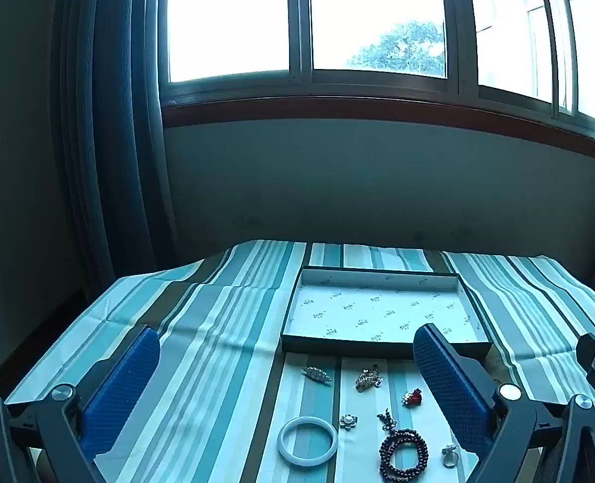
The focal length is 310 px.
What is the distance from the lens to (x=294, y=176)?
98.7 cm

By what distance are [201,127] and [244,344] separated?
0.777 metres

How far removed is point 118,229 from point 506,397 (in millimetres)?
1013

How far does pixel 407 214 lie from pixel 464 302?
1.696 ft

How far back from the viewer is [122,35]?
630 millimetres

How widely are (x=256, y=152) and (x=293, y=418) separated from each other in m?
0.826

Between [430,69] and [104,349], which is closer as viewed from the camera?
[104,349]

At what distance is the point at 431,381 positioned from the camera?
94mm

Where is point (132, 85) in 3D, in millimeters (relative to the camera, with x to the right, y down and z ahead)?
(-514, -496, 767)

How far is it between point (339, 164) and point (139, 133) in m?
0.656

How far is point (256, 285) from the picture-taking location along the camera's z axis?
0.643m

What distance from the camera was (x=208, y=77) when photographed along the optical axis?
0.965 m

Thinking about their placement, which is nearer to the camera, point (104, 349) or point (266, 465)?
point (266, 465)

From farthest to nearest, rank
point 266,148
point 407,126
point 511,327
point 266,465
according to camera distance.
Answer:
point 266,148
point 407,126
point 511,327
point 266,465

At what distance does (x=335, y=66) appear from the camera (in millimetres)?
963

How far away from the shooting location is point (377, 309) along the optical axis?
53.6cm

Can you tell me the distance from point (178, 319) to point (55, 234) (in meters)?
1.239

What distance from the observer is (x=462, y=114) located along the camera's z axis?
2.691ft

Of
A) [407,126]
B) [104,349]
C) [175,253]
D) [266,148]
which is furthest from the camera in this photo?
[175,253]

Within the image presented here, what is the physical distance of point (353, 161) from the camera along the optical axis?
0.938 metres

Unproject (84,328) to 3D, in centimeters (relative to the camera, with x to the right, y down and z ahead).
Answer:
(-39.5, 16.2, 45.1)

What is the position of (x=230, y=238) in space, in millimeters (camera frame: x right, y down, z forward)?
(-248, -13, 1109)
